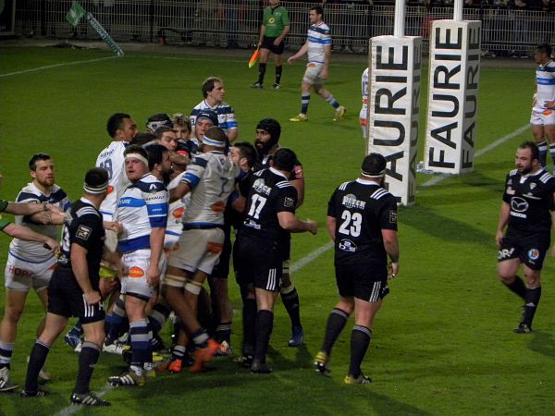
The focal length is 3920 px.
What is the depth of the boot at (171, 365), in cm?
3245.0
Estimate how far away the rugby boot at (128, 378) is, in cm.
3145.0
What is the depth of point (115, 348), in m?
33.30
